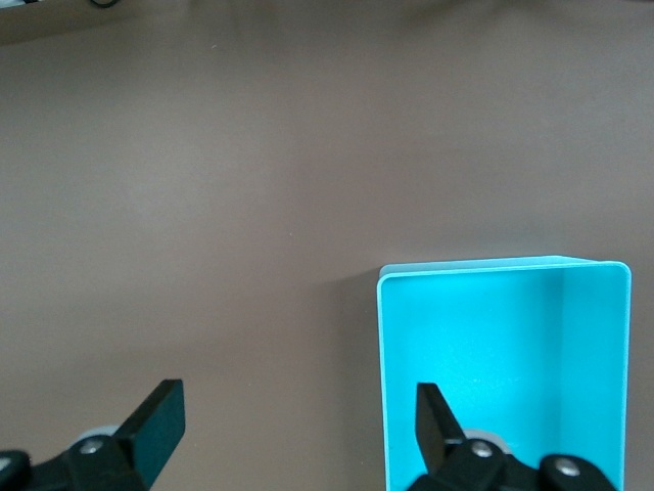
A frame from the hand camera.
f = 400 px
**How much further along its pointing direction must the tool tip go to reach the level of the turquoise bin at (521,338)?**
301 mm

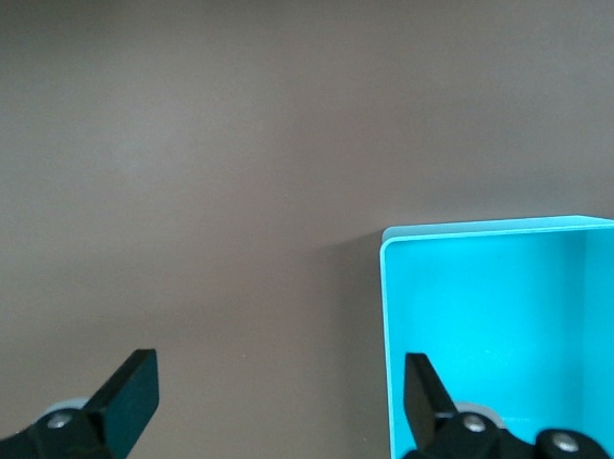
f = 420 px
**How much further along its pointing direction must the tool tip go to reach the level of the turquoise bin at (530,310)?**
288 mm

